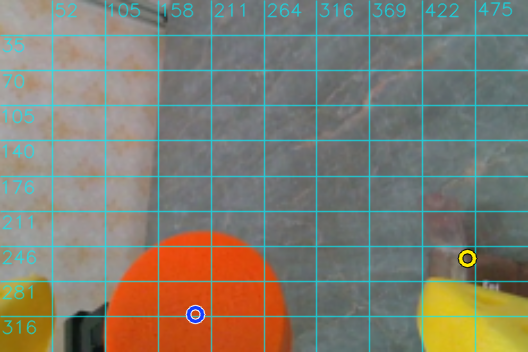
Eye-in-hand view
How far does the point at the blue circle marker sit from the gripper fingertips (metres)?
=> The point at the blue circle marker is 0.022 metres away.
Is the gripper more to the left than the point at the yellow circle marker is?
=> yep
